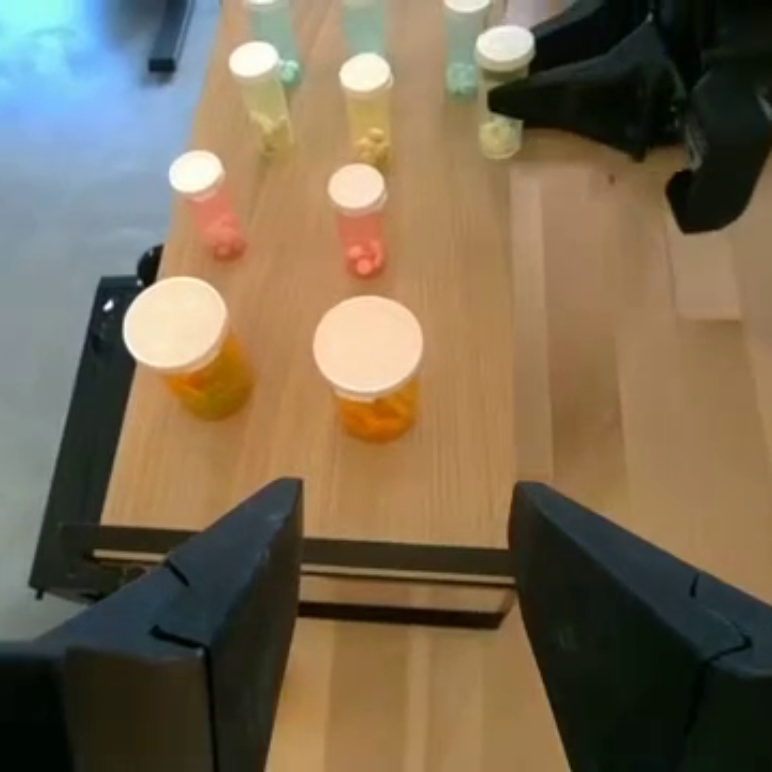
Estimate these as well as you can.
Which side edge of the image is the yellowish bottle near (367,73) not nearer to than the white cap near (176,314), left or right? -> left
Which answer, left or right, is the mistaken side of the gripper where the small pink medicine bottle near (196,170) sits in the camera view? -> right
Which direction, right or left, would a camera pan that heads away from the small pink medicine bottle near (196,170)? -> right
After a 90-degree counterclockwise rotation of the image, is the white cap near (176,314) positioned above or below the yellowish bottle near (367,73)? -> below
